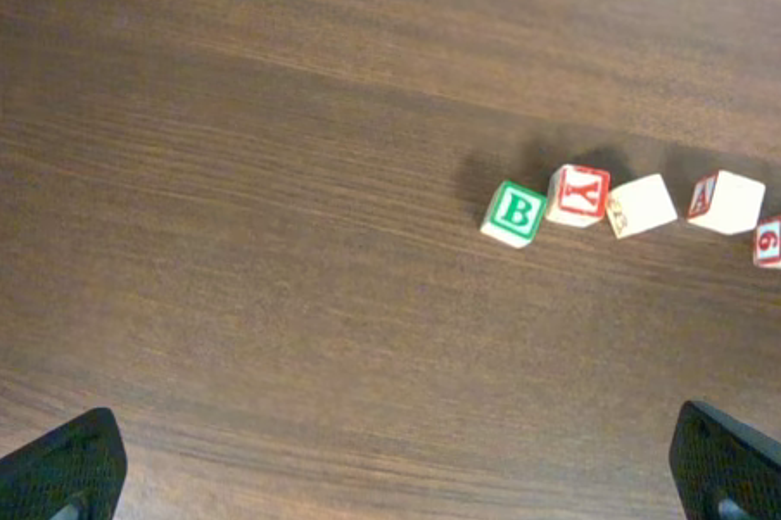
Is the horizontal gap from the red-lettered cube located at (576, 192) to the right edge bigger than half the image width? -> no
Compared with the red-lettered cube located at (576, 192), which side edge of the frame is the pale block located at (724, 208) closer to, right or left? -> right
